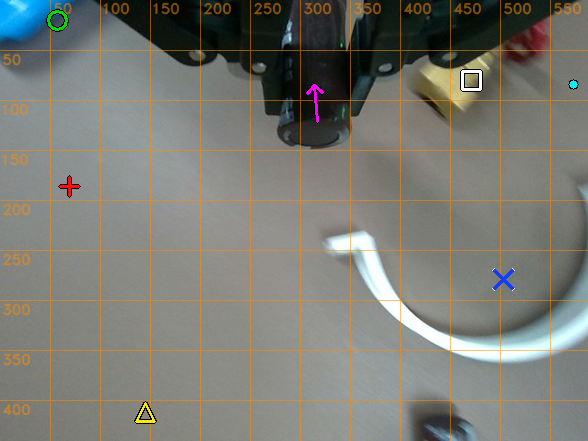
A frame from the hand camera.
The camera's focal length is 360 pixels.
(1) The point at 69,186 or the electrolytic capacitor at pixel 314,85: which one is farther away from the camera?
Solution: The point at 69,186 is further away.
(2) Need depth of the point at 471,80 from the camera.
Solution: Close to 22.9 cm.
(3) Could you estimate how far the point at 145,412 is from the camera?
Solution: Roughly 23.9 cm from the viewpoint.
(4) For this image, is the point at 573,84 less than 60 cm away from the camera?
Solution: Yes.
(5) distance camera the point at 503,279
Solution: Estimated at 23.2 cm.
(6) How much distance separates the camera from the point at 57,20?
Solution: It's roughly 29.2 cm from the lens.
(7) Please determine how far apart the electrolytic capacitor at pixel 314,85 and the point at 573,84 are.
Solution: ~22.6 cm
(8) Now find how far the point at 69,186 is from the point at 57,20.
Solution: The distance is about 14.4 cm.
